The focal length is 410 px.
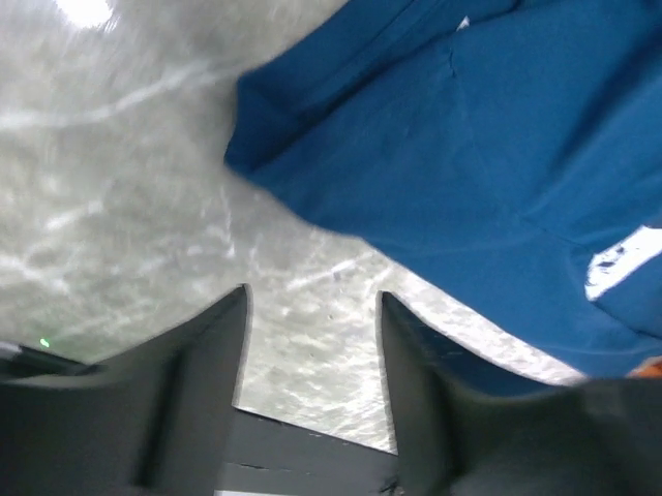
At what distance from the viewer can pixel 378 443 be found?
474 millimetres

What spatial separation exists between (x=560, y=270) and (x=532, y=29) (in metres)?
0.197

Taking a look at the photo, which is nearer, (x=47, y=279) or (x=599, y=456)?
(x=599, y=456)

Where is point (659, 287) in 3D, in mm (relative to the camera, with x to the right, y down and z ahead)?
(331, 37, 401)

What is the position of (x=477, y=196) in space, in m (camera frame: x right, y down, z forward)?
(0.083, -0.030, 0.228)

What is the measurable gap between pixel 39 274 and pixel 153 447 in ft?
0.530

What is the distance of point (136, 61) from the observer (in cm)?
14.4

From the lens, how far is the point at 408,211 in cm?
21.7

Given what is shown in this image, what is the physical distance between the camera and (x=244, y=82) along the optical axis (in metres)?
0.157

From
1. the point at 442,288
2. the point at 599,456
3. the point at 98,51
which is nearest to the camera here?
the point at 599,456

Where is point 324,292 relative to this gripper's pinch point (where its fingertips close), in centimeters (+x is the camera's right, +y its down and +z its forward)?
(0.3, 1.0, 11.2)

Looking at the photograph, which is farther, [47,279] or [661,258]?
[661,258]

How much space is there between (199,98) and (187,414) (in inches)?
4.74

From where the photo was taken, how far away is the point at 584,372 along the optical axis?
0.502 metres

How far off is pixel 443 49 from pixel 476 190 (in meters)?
0.086

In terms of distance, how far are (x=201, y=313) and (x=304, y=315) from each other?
15.9cm

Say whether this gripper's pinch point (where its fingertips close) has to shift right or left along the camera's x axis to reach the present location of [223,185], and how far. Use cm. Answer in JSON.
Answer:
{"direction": "left", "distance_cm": 4.3}

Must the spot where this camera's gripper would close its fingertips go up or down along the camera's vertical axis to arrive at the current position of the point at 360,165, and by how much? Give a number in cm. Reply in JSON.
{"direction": "up", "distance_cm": 5.7}

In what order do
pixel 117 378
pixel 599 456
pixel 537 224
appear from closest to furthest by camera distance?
pixel 599 456, pixel 117 378, pixel 537 224

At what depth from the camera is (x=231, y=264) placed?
22.2cm

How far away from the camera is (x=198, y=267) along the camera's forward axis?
0.216 meters

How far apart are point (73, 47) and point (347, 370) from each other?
0.923 ft

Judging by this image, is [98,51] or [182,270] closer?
[98,51]

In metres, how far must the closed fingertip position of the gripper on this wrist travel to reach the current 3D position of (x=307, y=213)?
0.057

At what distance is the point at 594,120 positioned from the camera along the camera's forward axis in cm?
21.1

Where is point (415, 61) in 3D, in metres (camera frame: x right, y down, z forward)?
(0.035, -0.077, 0.163)

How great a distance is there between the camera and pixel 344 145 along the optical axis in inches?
6.78
